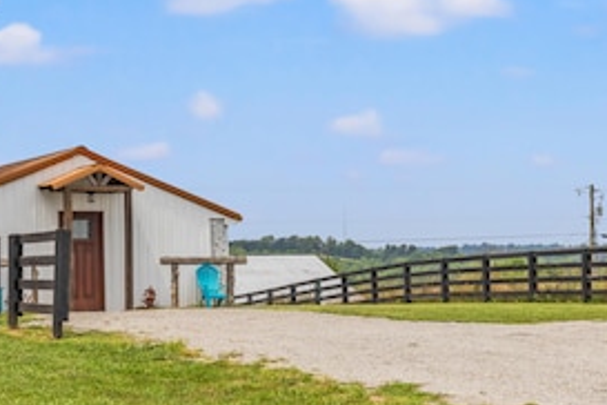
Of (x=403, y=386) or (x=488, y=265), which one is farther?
(x=488, y=265)

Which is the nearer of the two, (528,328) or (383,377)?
(383,377)

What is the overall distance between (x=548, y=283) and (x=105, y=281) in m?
9.11

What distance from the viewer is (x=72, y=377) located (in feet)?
38.6

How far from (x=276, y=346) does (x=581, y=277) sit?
12.3 m

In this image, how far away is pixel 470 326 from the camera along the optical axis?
56.9 ft

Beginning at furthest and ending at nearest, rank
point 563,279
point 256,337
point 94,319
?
point 563,279
point 94,319
point 256,337

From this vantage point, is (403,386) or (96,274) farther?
(96,274)

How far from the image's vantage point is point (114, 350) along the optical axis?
13.7 m

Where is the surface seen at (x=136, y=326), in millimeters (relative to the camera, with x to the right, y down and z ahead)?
(-2350, 1746, 17103)

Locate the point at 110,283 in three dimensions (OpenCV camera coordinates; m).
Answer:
(-4.09, 1.72, 25.61)

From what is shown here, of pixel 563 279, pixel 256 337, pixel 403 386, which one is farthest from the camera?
pixel 563 279

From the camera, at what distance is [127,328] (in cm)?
1665

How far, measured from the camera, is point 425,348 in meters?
14.0

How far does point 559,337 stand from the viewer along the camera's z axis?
15623 mm

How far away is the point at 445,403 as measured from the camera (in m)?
10.1

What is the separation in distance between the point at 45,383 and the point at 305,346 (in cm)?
380

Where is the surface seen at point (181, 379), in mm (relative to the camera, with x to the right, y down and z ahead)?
(-1180, 1713, 11747)

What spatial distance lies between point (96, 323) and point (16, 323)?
1324mm

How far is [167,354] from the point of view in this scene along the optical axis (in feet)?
43.7

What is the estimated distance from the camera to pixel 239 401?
10.4 metres

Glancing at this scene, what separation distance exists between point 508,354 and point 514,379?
1.91m

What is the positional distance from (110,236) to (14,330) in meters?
9.66
